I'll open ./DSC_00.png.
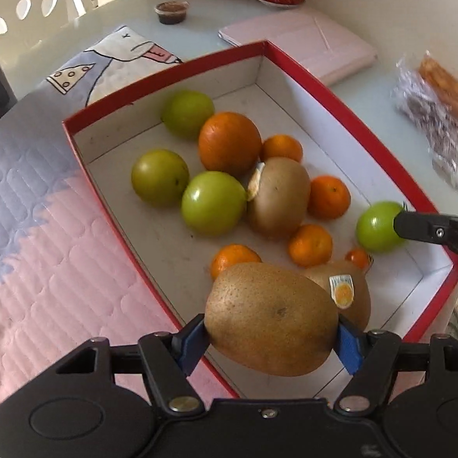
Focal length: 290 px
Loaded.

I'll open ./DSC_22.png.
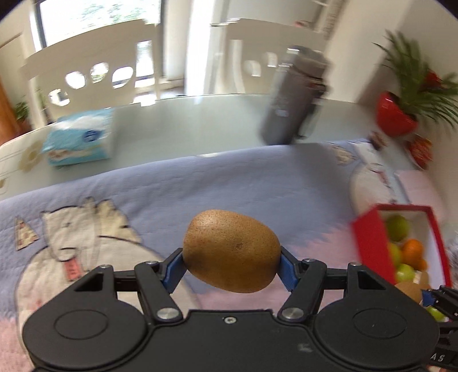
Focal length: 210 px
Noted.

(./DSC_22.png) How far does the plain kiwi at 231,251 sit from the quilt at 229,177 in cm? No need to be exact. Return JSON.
{"result_cm": 20}
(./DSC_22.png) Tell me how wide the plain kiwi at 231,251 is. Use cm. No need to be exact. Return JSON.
{"result_cm": 6}
